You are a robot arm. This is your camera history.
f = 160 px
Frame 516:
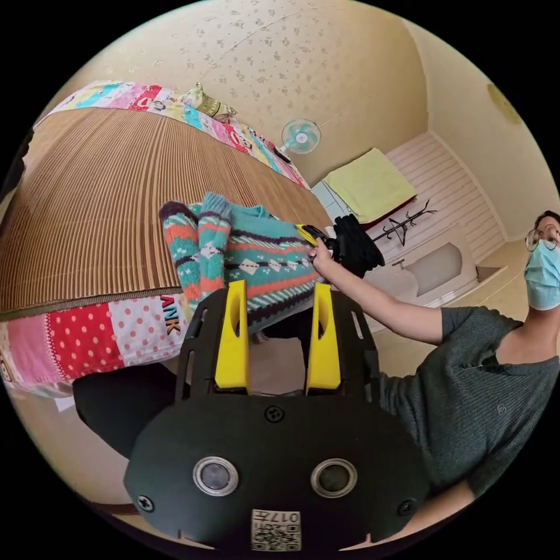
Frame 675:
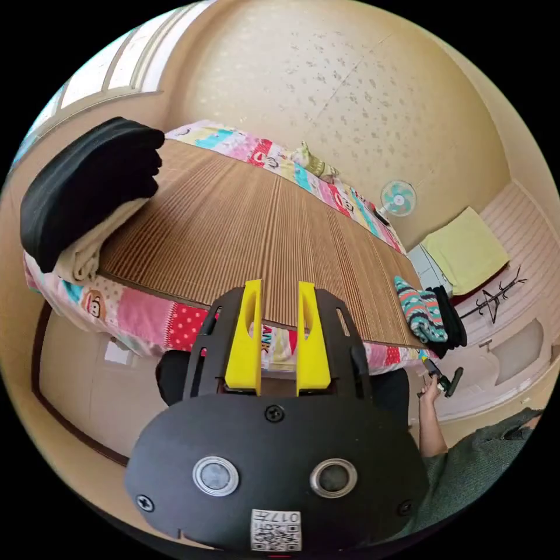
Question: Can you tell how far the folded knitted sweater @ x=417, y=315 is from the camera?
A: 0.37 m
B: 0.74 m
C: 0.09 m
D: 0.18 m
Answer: B

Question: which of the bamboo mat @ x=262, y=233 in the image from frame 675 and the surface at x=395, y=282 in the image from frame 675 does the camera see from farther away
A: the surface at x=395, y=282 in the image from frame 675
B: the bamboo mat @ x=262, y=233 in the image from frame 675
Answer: A

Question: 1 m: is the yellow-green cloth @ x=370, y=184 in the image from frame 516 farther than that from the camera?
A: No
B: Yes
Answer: B

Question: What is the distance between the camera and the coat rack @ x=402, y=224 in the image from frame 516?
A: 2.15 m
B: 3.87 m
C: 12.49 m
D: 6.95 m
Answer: A

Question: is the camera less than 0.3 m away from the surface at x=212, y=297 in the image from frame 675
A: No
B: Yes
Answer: A

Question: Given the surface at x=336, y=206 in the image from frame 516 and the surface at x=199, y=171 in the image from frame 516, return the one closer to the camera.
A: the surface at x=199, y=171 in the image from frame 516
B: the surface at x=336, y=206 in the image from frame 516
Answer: A

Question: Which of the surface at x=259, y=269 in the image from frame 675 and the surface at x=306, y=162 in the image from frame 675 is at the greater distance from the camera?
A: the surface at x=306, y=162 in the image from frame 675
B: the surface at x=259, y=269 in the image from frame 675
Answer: A

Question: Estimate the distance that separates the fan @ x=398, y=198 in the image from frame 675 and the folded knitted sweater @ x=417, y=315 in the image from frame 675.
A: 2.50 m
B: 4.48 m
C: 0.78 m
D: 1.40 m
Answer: D

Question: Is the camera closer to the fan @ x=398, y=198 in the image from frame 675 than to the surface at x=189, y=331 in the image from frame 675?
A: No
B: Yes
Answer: A

